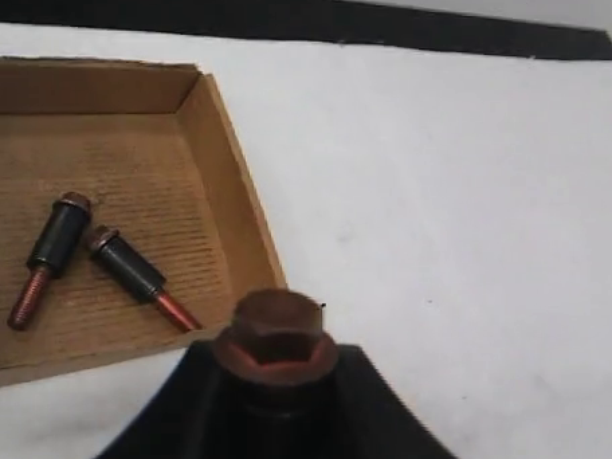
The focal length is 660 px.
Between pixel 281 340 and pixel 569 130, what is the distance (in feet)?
1.90

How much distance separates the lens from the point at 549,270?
0.51m

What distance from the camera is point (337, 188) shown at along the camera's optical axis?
1.483 ft

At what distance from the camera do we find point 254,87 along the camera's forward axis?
1.516 feet

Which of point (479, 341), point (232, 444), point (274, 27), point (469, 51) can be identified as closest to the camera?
point (232, 444)

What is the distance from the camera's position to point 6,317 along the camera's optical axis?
12.11 inches

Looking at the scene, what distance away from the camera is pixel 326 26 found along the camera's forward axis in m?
0.54

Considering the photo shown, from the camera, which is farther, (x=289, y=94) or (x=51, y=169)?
(x=289, y=94)

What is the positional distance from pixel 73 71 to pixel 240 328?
29.2 centimetres

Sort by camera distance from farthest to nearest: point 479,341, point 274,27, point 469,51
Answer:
point 469,51 > point 274,27 > point 479,341

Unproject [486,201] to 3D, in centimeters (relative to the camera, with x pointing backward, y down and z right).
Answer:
(-51.7, -2.1, 13.8)

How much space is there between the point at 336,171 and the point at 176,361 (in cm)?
18.3

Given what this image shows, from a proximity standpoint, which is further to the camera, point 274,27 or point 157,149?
point 274,27

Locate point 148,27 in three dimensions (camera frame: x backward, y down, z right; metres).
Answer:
(-0.444, -0.138, -0.107)

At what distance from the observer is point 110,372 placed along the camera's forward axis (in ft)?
1.05

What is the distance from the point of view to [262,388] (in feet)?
0.33

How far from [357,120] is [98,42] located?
0.19 meters

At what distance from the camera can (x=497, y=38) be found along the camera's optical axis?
2.117 feet

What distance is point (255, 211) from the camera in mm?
357

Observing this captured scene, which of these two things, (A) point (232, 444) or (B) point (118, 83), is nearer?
(A) point (232, 444)

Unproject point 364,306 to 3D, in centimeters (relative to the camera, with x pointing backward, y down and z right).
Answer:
(-41.3, 4.8, 3.6)

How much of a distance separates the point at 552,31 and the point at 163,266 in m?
0.53

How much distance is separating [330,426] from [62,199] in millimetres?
266
